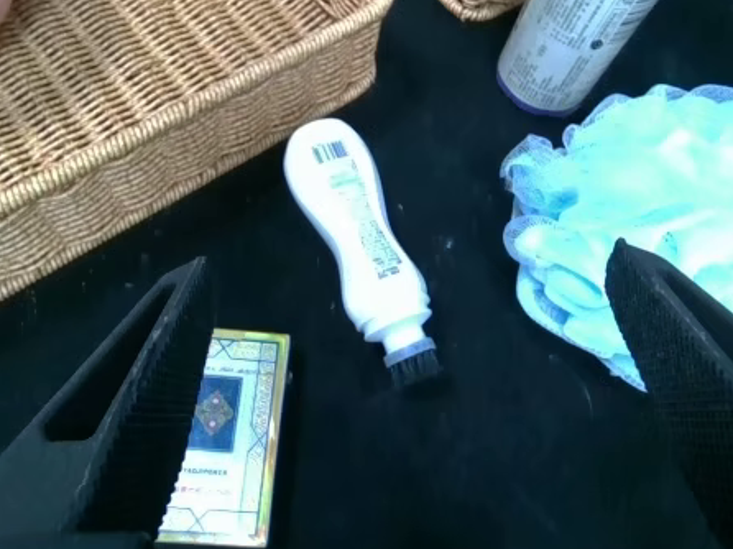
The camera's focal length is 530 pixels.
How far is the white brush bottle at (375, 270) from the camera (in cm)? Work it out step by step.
Real size ≈ 14.7 cm
Edges: (308, 123), (423, 376)
Size in pixels = sqrt((423 - 308)^2 + (376 - 123)^2) = 278 px
Distance from the camera = focal length * real size / size in pixels = 530 * 14.7 / 278 = 28.0 cm
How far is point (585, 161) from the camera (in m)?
0.243
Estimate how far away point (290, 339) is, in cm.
28.0
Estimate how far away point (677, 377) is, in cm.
9.3
